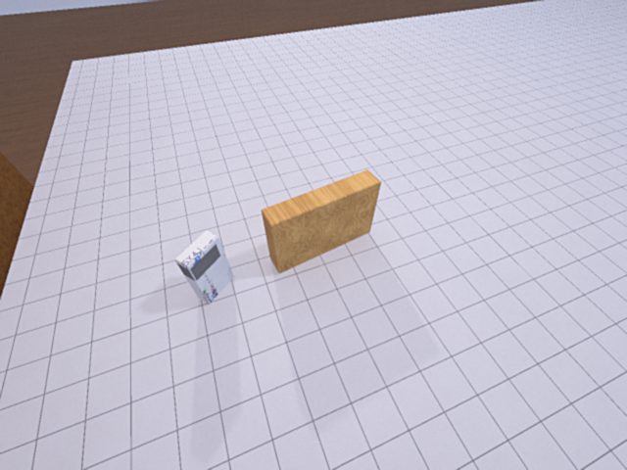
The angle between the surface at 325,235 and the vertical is 0°.
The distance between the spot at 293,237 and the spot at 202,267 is 7.3 cm.
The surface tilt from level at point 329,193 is 0°.
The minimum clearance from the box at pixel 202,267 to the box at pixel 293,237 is 3.7 cm.
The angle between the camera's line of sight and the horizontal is 50°.
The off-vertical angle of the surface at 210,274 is 0°.
